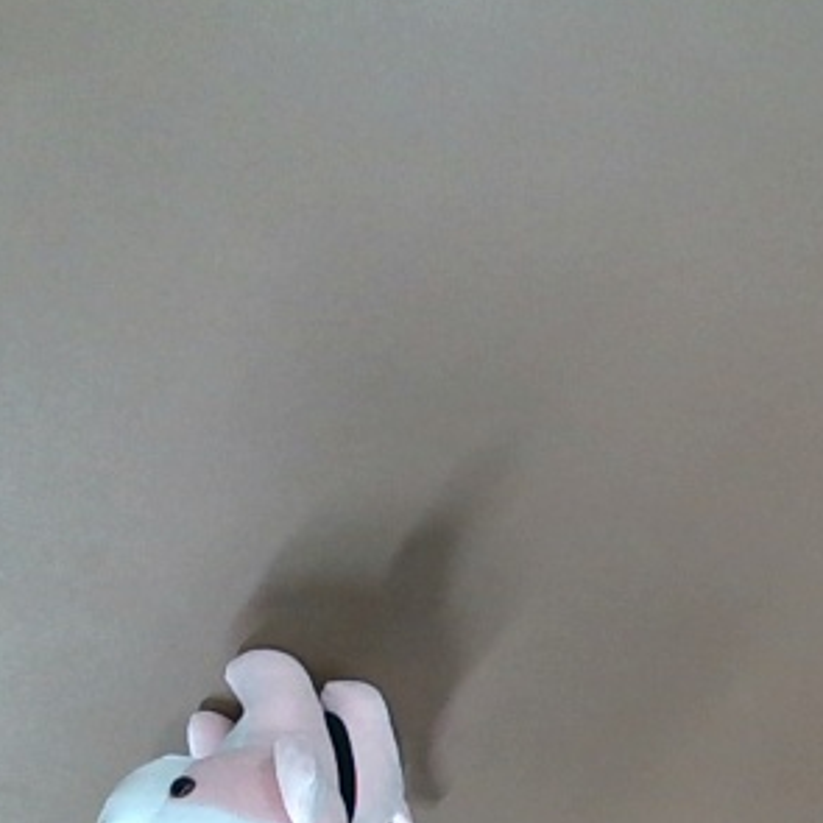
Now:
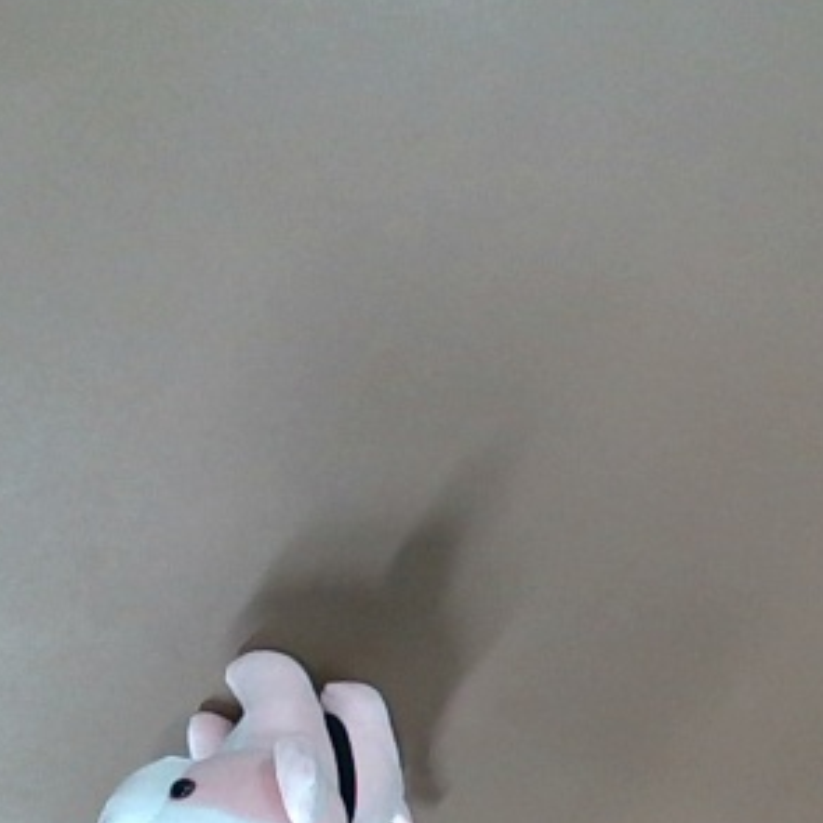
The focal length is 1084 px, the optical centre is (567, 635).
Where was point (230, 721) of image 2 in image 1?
[229, 719]
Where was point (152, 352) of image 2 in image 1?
[152, 350]
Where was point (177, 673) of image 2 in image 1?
[176, 671]
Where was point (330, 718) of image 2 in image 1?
[330, 716]
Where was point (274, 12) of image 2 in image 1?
[276, 9]
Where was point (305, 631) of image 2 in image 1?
[305, 630]
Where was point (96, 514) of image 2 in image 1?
[96, 512]
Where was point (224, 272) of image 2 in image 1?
[225, 269]
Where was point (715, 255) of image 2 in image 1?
[716, 253]
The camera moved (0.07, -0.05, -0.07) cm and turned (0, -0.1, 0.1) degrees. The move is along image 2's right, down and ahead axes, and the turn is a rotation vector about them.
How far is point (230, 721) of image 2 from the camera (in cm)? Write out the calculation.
Same point in image 1: (229, 719)
Lens distortion: small
Without the rotation = (229, 719) rotated by (0, 0.1, -0.1) degrees = (231, 720)
Shift in x = 231 - 230 = 1 px, too small to triangulate
Depth by eye ≈ 59.3 cm
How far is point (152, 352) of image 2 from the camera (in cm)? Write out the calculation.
Same point in image 1: (152, 350)
Lens distortion: small
Without the rotation = (152, 350) rotated by (0, 0.1, -0.1) degrees = (154, 351)
Shift in x = 154 - 152 = 2 px, too small to triangulate
Depth by eye ≈ 50.1 cm
